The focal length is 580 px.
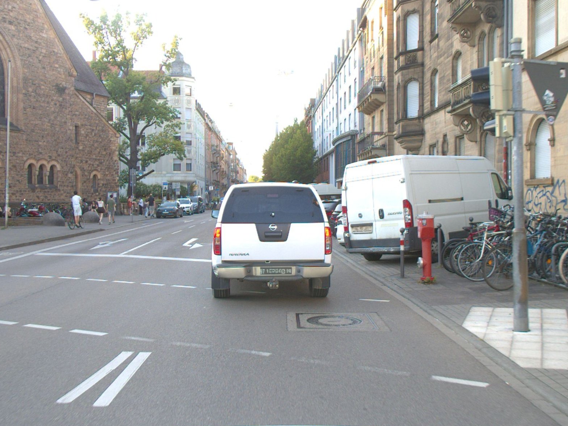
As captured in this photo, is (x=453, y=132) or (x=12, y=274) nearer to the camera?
(x=12, y=274)

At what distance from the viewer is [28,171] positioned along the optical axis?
40.9 metres

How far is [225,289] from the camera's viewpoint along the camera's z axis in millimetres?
8651

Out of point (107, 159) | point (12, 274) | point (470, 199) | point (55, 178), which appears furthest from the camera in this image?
point (107, 159)

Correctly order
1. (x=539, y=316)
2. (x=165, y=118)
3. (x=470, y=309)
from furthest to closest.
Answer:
(x=165, y=118) > (x=470, y=309) > (x=539, y=316)

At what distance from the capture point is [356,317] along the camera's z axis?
25.6ft

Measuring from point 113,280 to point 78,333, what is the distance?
4.64 meters

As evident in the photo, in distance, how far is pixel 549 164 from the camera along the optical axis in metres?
18.7

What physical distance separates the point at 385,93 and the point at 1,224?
1000 inches

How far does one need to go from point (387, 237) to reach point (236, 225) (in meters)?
6.43

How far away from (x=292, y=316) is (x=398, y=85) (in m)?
28.5

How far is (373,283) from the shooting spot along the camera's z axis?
10864 mm

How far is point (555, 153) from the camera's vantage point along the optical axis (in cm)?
1787

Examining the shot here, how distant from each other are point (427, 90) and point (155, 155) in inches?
1739

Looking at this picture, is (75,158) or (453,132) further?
(75,158)

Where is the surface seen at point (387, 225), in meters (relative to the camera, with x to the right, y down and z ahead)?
(2.42, 0.27, 13.65)

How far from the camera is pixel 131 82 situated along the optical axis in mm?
68980

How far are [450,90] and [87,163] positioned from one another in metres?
33.1

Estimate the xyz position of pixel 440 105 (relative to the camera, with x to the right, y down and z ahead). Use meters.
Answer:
(7.80, -5.11, 29.16)

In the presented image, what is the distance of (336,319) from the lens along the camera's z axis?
7605 millimetres

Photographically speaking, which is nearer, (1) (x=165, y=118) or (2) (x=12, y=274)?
(2) (x=12, y=274)

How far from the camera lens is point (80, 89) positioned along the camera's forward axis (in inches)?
2009

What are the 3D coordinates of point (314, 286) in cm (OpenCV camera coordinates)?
(49, 113, 940)
